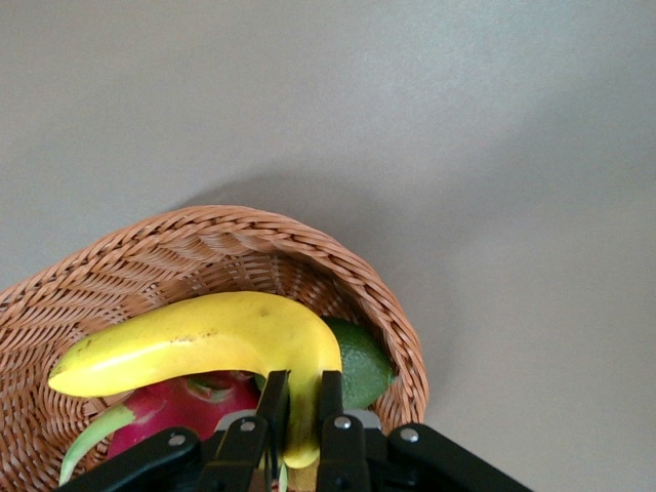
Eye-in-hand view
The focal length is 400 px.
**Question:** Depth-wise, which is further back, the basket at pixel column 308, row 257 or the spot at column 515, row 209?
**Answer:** I think the spot at column 515, row 209.

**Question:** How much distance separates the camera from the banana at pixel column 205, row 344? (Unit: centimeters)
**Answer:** 18.1 cm, roughly.

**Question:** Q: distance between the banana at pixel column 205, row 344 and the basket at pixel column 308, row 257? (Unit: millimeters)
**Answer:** I get 87 mm.

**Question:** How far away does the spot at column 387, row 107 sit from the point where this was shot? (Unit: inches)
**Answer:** Somewhere near 10.7 in.

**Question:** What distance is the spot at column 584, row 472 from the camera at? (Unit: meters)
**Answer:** Approximately 0.331 m.

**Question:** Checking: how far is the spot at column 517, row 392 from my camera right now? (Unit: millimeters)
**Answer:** The spot at column 517, row 392 sits about 316 mm away.

